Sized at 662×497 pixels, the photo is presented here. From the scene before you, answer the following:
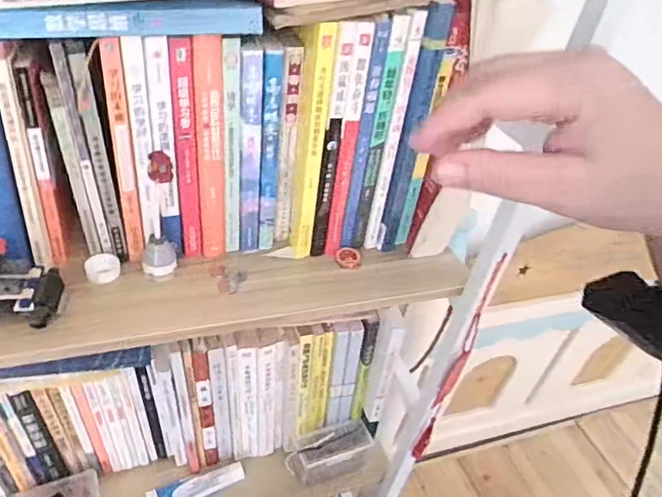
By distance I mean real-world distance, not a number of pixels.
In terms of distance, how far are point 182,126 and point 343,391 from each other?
422 millimetres

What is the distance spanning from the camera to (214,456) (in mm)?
717

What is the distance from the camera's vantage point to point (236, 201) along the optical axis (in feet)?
1.643

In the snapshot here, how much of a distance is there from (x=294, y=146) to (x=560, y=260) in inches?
19.90

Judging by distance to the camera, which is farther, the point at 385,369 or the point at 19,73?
the point at 385,369

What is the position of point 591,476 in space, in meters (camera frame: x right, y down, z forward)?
(0.565, 0.498, 1.209)

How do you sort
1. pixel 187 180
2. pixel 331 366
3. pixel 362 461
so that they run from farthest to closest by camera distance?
pixel 362 461 > pixel 331 366 > pixel 187 180

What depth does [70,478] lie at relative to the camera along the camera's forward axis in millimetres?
659

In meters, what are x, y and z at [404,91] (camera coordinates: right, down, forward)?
(0.064, -0.137, 0.473)

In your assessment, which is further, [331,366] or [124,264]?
[331,366]

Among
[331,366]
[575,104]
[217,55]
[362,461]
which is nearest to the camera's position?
[575,104]

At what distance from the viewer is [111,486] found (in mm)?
691

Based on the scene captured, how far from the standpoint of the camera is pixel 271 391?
672 mm

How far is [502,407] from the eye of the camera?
120.1cm

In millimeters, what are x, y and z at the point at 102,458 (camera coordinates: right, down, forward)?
(-296, 273, 669)

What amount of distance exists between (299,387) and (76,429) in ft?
0.913

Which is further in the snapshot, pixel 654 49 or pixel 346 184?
pixel 346 184

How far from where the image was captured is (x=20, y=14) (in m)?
0.348

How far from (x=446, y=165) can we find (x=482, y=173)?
0.018 metres

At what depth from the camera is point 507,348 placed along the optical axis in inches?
42.23

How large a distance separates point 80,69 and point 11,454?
0.481 metres

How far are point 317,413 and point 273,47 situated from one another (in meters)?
0.488

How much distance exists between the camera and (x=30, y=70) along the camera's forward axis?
0.385 metres
